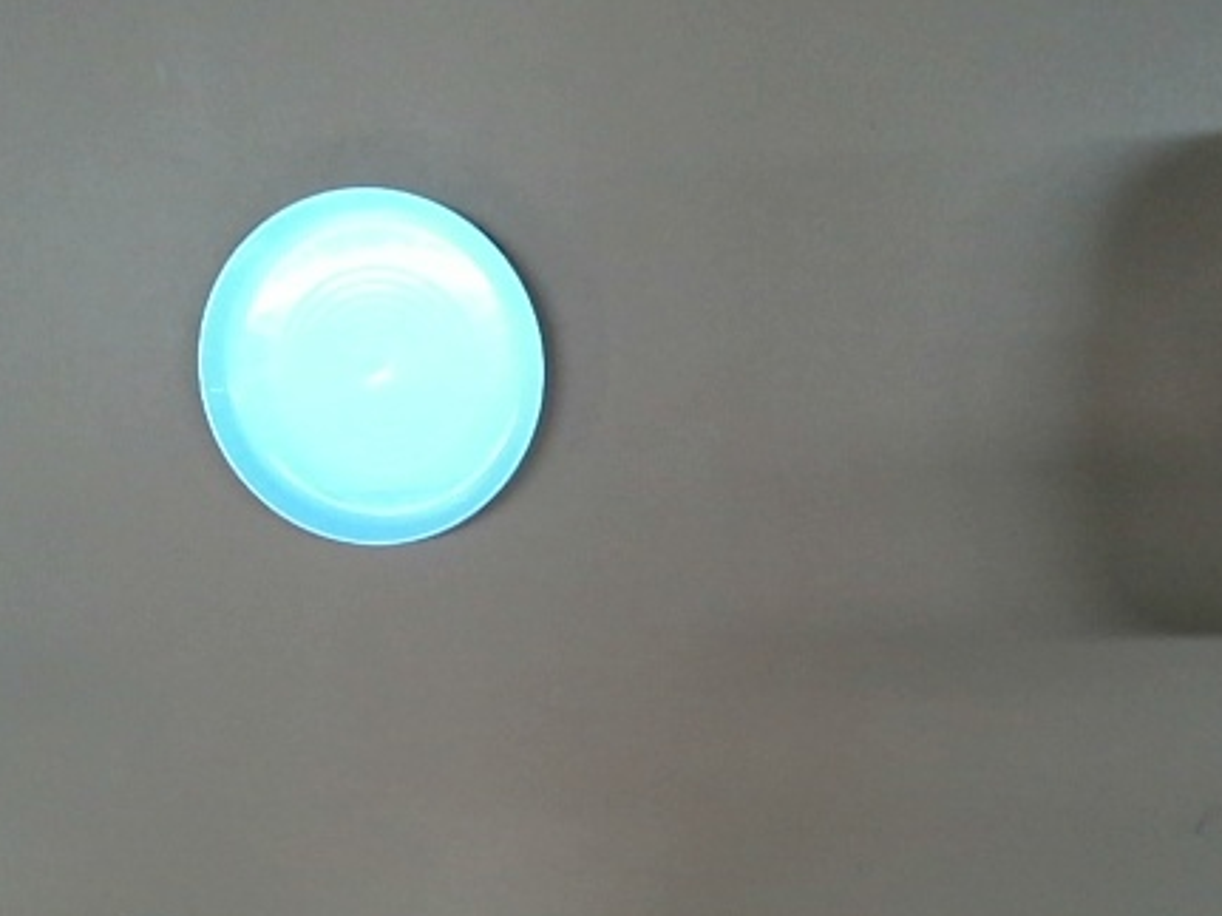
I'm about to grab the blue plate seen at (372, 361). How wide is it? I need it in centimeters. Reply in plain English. roughly 18.5 cm
